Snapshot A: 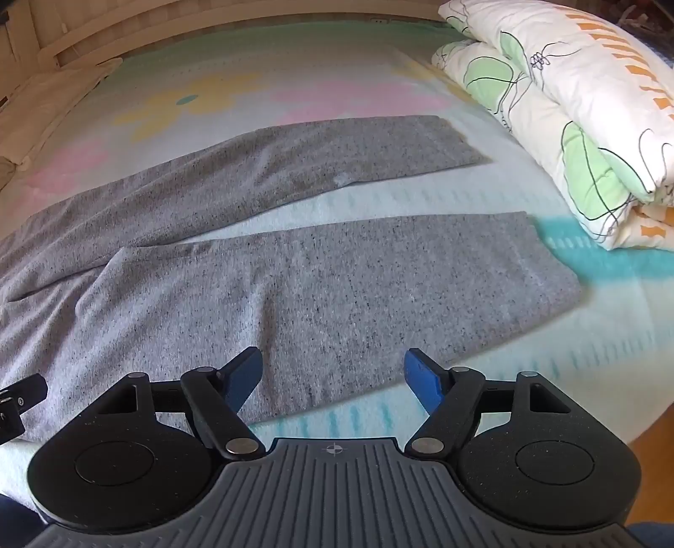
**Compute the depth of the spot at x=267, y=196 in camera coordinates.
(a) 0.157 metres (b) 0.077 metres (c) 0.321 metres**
(c) 0.321 metres

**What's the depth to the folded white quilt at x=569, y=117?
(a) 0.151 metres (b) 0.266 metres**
(b) 0.266 metres

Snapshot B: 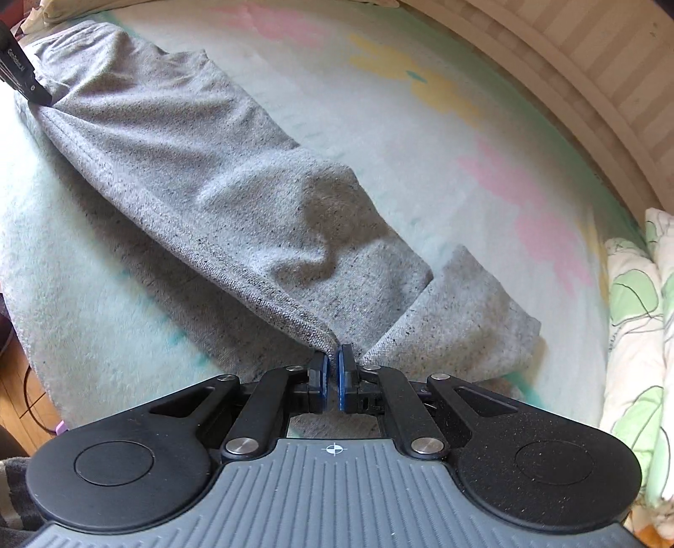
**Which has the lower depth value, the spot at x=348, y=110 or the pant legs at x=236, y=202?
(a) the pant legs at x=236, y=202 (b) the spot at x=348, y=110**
(a) the pant legs at x=236, y=202

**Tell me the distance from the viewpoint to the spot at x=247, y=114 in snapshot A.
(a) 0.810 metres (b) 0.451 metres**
(b) 0.451 metres

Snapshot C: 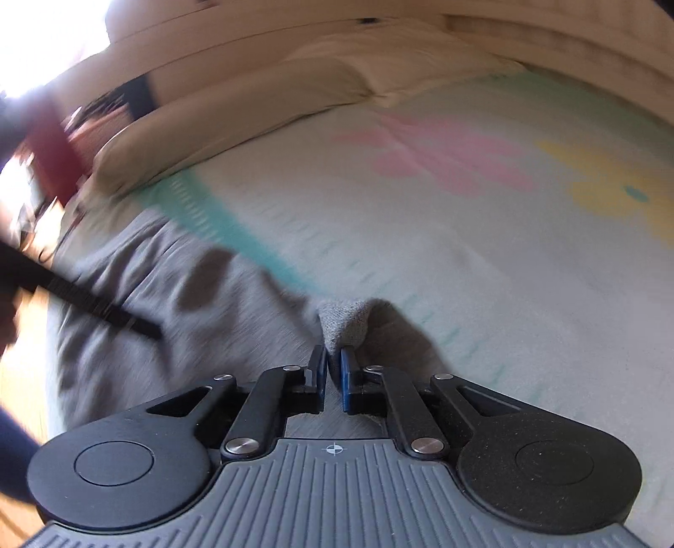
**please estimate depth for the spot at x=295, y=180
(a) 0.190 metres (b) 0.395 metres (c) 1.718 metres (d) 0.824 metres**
(b) 0.395 metres

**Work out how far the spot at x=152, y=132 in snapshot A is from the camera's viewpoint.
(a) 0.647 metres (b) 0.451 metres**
(b) 0.451 metres

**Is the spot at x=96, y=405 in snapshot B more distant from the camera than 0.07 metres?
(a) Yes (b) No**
(a) Yes

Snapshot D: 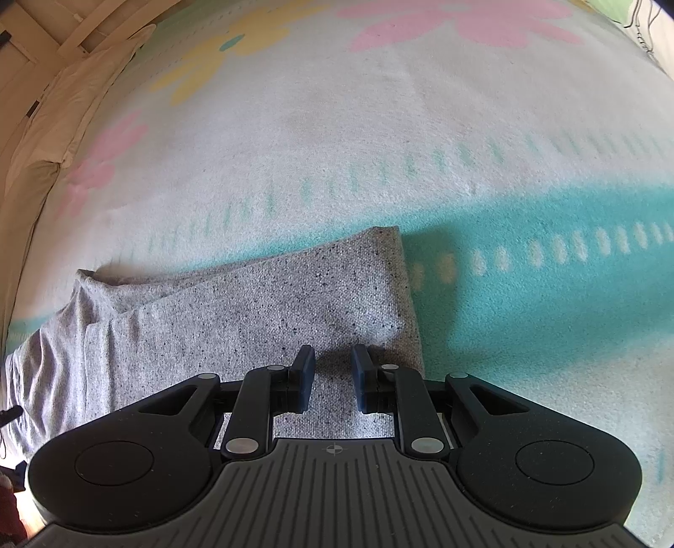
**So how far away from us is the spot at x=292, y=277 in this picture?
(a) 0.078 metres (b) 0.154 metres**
(b) 0.154 metres

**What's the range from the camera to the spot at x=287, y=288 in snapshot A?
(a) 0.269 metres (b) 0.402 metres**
(a) 0.269 metres

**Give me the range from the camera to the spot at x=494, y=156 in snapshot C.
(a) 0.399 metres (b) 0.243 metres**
(a) 0.399 metres

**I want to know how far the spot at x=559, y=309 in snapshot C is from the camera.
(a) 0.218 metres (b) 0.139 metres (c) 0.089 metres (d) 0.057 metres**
(a) 0.218 metres

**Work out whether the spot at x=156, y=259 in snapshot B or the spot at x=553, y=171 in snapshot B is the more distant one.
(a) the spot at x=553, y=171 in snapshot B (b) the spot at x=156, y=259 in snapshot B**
(a) the spot at x=553, y=171 in snapshot B

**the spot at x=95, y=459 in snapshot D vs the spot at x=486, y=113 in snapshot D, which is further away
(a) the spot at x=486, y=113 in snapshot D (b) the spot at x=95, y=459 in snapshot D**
(a) the spot at x=486, y=113 in snapshot D

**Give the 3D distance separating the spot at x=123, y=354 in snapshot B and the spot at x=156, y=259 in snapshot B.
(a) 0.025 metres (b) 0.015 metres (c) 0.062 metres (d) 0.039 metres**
(c) 0.062 metres

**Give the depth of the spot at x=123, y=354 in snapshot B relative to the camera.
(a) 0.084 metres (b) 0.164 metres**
(b) 0.164 metres

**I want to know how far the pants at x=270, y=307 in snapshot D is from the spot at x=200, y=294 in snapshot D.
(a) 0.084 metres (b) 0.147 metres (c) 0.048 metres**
(c) 0.048 metres

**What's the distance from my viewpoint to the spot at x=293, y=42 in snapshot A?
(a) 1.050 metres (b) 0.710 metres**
(b) 0.710 metres

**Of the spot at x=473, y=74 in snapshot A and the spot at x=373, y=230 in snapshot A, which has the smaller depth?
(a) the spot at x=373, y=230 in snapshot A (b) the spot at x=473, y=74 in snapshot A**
(a) the spot at x=373, y=230 in snapshot A

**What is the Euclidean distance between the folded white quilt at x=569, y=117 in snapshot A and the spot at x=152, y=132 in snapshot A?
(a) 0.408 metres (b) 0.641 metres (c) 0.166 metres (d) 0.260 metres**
(b) 0.641 metres

